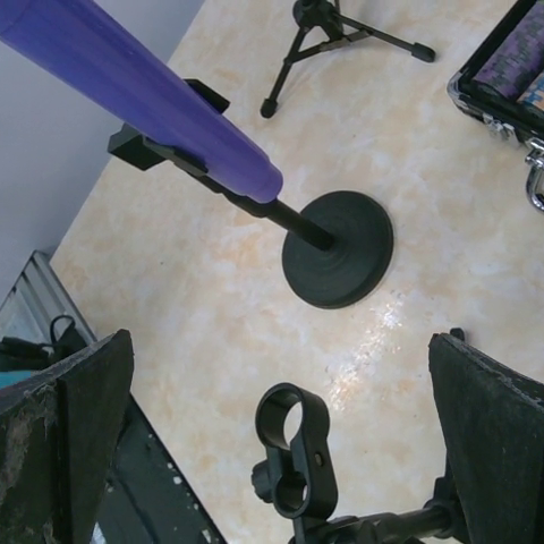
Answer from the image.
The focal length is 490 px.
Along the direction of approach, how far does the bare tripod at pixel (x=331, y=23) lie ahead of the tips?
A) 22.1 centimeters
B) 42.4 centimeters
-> B)
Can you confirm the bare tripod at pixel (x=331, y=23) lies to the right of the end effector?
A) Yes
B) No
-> A)
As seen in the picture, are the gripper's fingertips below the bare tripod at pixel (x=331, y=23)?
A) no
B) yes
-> B)
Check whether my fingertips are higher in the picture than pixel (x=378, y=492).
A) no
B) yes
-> B)
